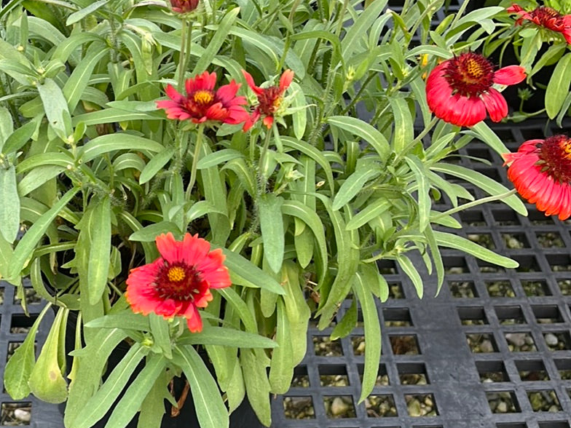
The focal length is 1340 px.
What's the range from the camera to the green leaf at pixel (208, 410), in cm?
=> Its depth is about 91.2 centimeters.
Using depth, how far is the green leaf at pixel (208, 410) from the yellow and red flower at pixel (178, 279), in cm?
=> Estimated: 13.7 centimeters.
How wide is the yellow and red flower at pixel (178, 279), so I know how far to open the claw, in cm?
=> Looks like 6.5 centimeters.
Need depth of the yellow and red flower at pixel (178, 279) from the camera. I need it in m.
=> Roughly 0.818 meters from the viewpoint.
